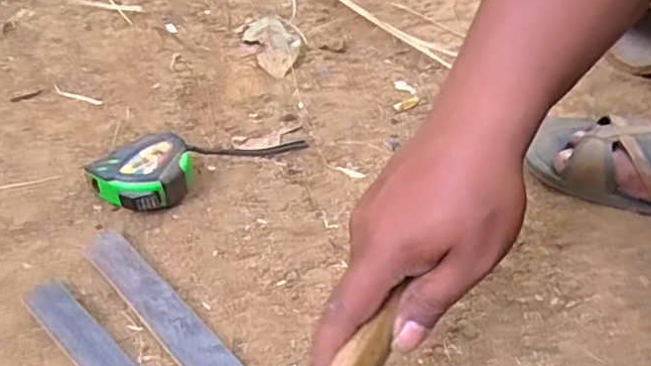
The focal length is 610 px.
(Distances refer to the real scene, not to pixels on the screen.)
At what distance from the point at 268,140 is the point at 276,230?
12.0cm

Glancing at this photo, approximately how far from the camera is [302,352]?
45.0cm

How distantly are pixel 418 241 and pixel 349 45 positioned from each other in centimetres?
48.2

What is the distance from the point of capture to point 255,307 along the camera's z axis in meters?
0.473

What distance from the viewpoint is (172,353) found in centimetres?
43.8

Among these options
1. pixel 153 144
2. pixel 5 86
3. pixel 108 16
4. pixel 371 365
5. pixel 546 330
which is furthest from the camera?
pixel 108 16

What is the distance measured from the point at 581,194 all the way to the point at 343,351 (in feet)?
1.168

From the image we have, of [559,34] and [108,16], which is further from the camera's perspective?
[108,16]

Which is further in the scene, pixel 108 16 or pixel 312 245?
pixel 108 16

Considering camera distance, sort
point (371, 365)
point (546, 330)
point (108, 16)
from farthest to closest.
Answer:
point (108, 16) > point (546, 330) > point (371, 365)

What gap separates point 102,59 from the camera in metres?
0.686

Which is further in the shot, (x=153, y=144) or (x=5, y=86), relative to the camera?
(x=5, y=86)

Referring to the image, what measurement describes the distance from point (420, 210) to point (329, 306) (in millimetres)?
66

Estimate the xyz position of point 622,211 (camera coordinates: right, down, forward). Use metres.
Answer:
(0.276, 0.027, 0.564)

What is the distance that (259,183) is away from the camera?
1.877ft

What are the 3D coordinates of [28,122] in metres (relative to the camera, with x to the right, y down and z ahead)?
(-0.297, -0.061, 0.607)

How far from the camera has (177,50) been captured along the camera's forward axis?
70.7 cm

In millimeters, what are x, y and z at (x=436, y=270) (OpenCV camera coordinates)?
(56, 44, 305)

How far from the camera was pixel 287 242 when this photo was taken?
20.60 inches

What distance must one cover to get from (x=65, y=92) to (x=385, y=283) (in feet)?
1.589

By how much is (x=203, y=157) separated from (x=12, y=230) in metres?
0.178

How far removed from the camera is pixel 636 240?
0.547 metres

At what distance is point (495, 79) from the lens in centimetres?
32.0
